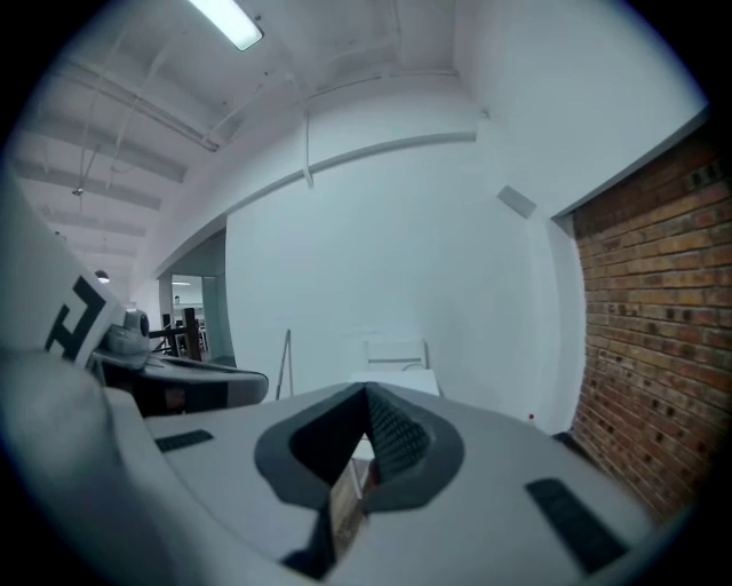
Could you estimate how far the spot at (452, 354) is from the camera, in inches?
Looking through the camera, the spot at (452, 354) is about 35.1 in away.

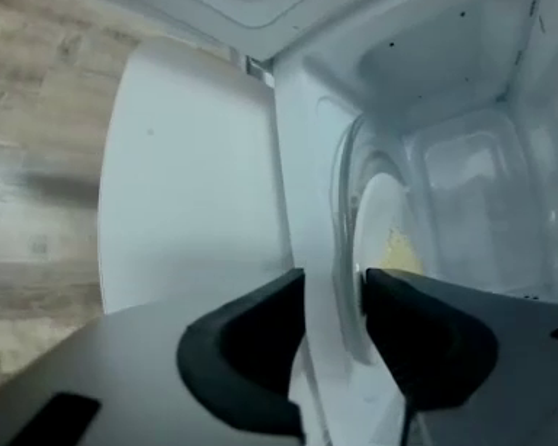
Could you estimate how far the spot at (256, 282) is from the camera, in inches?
Looking through the camera, the spot at (256, 282) is about 5.7 in away.

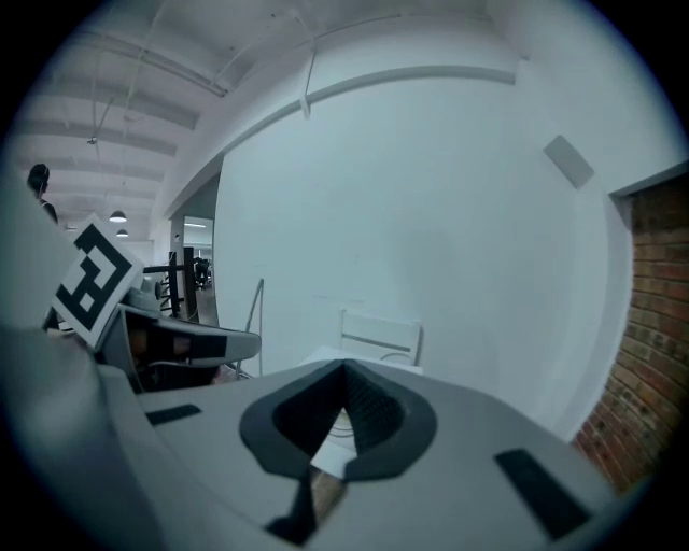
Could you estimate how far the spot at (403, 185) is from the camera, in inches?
Looking through the camera, the spot at (403, 185) is about 23.2 in away.

